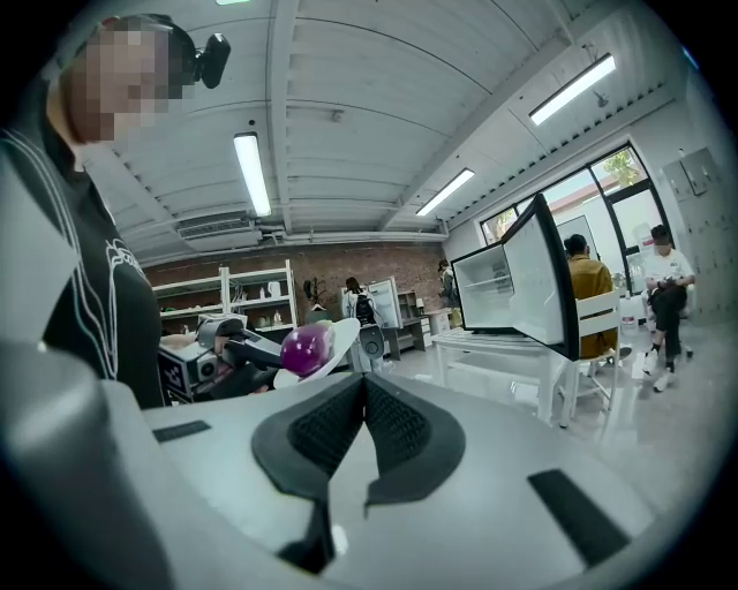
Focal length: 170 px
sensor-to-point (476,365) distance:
96cm
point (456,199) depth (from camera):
323cm
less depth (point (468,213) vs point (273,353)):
point (273,353)
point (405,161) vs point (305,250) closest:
point (405,161)
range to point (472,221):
367cm
